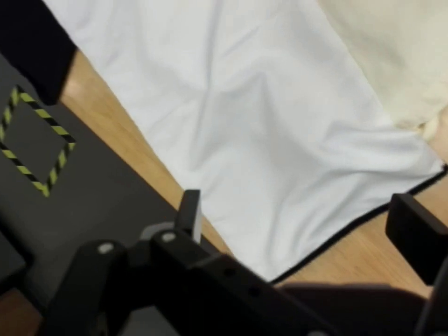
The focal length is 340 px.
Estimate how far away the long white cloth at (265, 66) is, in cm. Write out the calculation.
Real size ≈ 28.8 cm
Edges: (155, 153), (326, 19)
Apparent size = √((326 - 155)² + (153 - 19)²) = 217 px
Depth = focal length · real size / apparent size = 340 · 28.8 / 217 = 45.1 cm
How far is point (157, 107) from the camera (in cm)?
48.5
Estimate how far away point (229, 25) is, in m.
0.418
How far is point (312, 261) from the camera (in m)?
0.461
